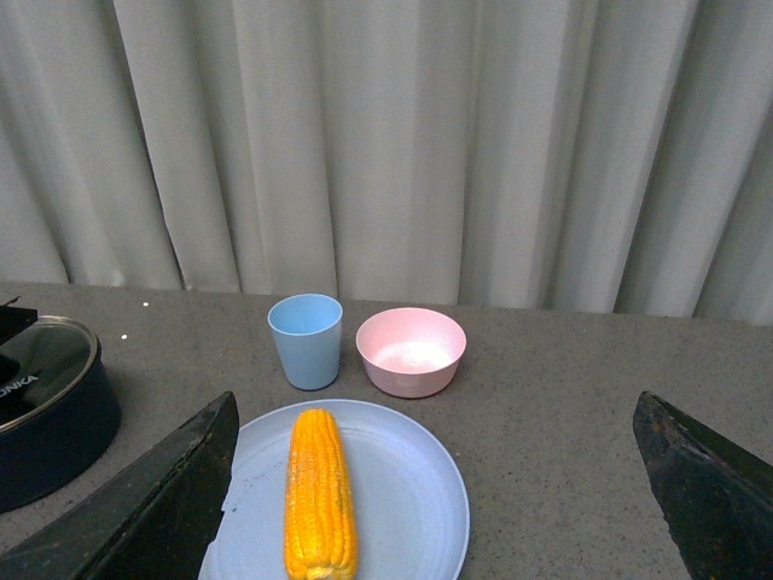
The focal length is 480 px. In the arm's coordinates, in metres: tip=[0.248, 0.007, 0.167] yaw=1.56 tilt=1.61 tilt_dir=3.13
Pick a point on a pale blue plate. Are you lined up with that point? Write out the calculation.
Pale blue plate: pixel (412, 506)
Spot straight below the gripper: below the image
Gap right in the image ≈ 0.005 m
Gap up in the image ≈ 0.183 m
Image right, in the arm's axes = (cos(yaw), sin(yaw)) = (cos(1.56), sin(1.56)) = (0.011, 1.000)
Image up, in the arm's axes = (-sin(yaw), cos(yaw)) = (-1.000, 0.011)
Move = gap right × image right + gap up × image up = 0.005 × (0.011, 1.000) + 0.183 × (-1.000, 0.011) = (-0.183, 0.007) m
Target = tip + move = (0.248, 0.007) + (-0.183, 0.007) = (0.065, 0.014) m
Length of the move = √((-0.183)² + 0.007²) = 0.183 m
Lined up (within 0.02 m)? 0.183 ≥ 0.02, so no
